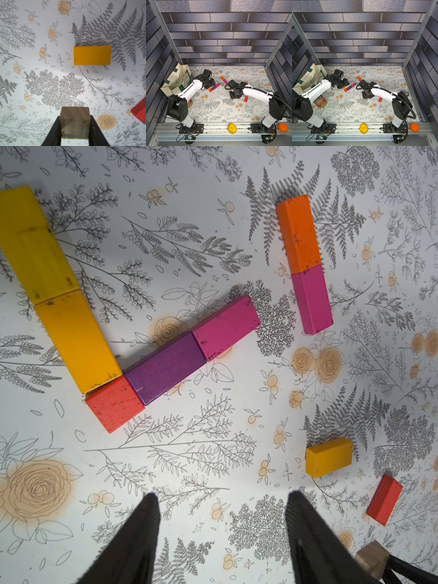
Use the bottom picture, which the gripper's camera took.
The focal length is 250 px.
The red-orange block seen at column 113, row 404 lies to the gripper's left.
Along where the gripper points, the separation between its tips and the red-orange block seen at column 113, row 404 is 3 in.
